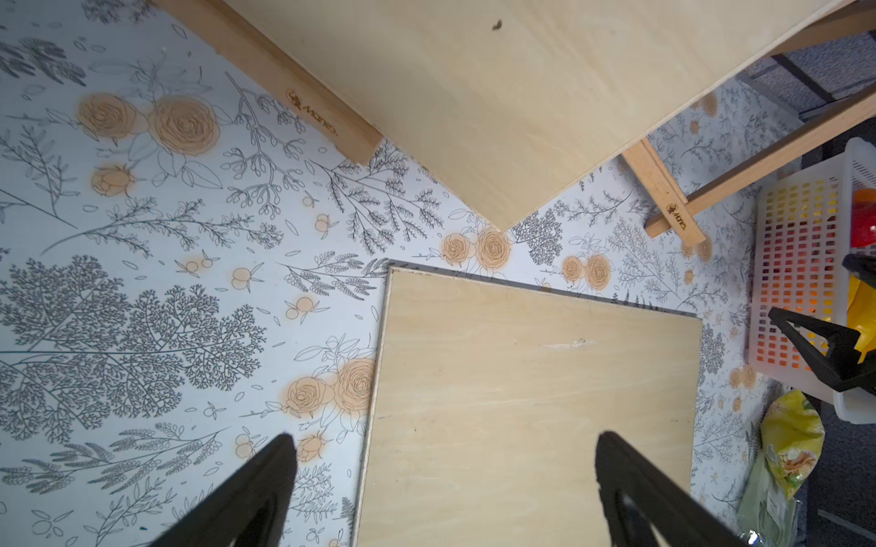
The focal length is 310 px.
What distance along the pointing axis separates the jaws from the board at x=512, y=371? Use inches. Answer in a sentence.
In the gripper's forward direction, the gap from the tips to the board at x=512, y=371 measures 7.0 inches.
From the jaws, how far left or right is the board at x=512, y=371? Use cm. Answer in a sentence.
The lateral move that lines the hand up with the board at x=512, y=371 is 7.2 centimetres to the right.
